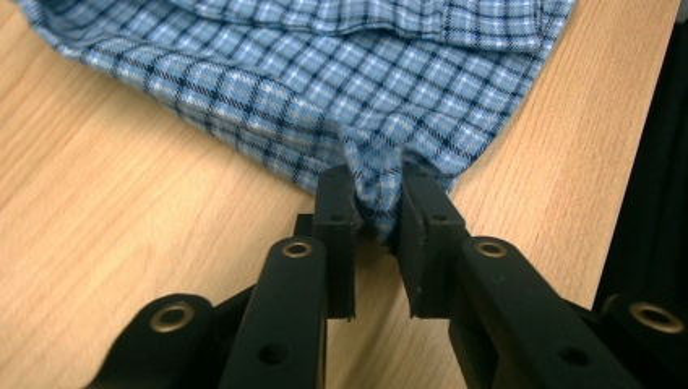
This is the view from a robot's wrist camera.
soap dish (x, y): no soap dish in view
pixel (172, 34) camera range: 0.122 meters
